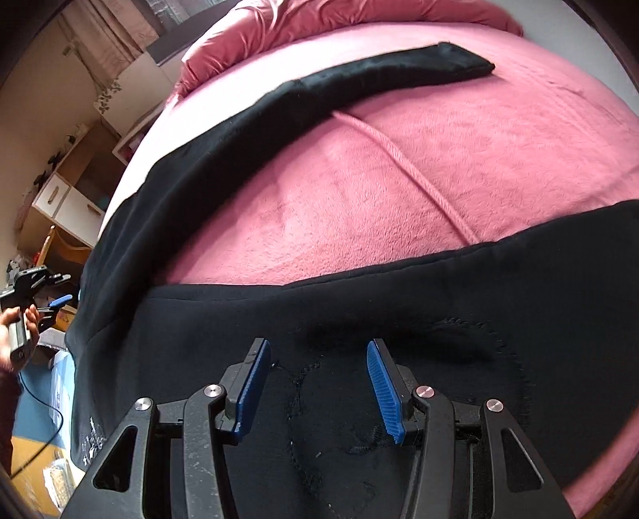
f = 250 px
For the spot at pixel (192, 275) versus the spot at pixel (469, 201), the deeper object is the spot at pixel (192, 275).
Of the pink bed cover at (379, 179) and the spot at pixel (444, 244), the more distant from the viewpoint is the pink bed cover at (379, 179).
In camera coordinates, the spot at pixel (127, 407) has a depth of 15.5 cm.
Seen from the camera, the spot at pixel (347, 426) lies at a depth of 10.8 cm.
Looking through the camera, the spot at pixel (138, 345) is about 17.6 cm away.
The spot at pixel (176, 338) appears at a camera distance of 16.3 cm.
